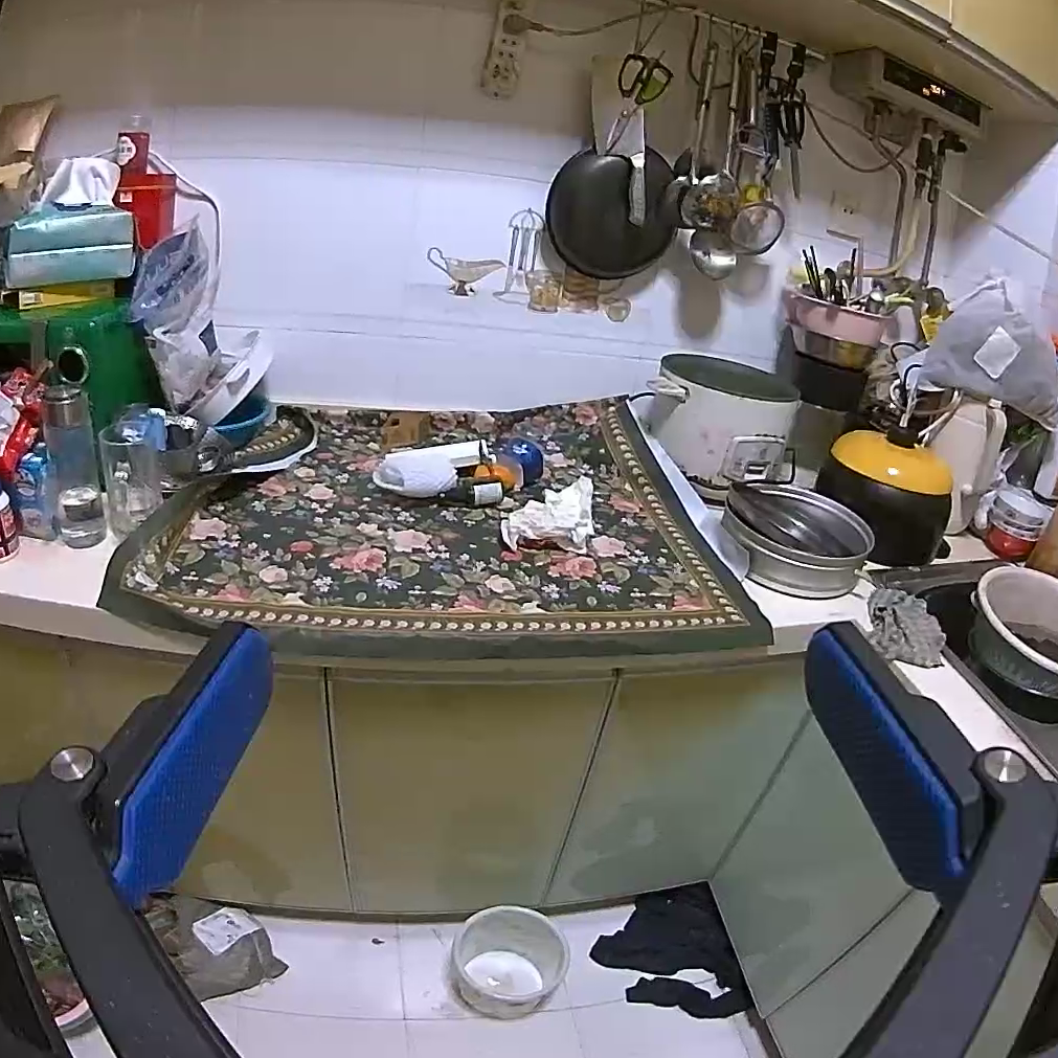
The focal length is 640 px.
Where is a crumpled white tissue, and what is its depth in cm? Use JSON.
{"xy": [550, 518], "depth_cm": 78.5}
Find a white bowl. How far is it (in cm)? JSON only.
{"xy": [509, 961], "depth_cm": 84.9}
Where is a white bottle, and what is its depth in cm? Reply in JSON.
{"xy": [423, 469], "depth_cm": 84.6}
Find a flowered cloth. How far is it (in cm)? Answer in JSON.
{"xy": [370, 568], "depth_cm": 70.2}
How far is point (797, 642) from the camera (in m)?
0.719
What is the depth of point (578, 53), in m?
0.909
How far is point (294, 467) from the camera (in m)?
0.900
